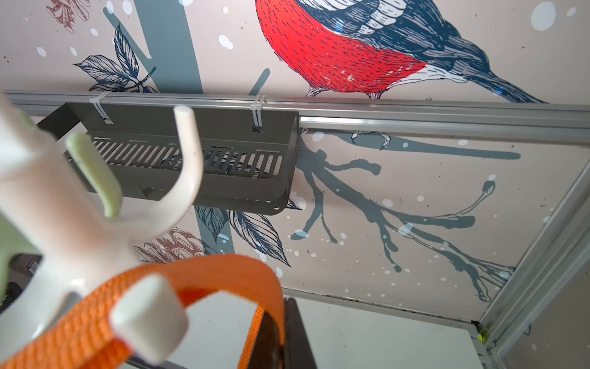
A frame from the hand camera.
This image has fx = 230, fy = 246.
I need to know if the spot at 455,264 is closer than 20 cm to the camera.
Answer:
No
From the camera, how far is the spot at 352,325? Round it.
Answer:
Close to 51 cm.
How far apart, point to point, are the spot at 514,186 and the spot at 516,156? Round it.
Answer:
Approximately 5 cm.
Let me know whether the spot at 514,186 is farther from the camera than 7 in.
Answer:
Yes
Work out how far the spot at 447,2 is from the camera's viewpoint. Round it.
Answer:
Approximately 28 cm.
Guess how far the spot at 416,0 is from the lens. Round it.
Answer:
It's 29 cm away.
